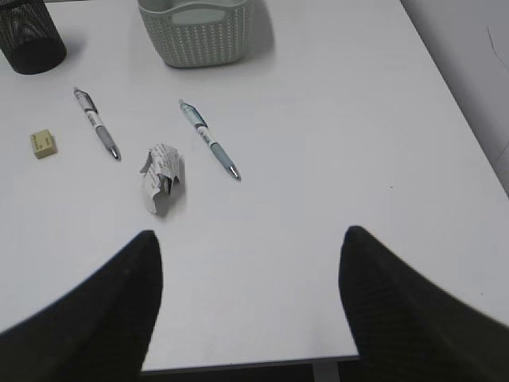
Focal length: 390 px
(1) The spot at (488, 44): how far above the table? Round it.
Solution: ~5 cm
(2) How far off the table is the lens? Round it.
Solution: ~34 cm
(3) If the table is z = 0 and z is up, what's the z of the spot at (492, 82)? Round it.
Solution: ~3 cm
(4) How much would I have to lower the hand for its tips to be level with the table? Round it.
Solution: ~22 cm
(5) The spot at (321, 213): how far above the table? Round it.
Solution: ~0 cm
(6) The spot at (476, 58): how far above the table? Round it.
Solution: ~3 cm
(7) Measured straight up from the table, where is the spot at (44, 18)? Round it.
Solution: ~6 cm
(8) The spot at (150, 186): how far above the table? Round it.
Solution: ~3 cm
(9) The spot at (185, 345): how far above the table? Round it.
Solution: ~0 cm
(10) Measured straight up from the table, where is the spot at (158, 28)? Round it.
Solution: ~6 cm
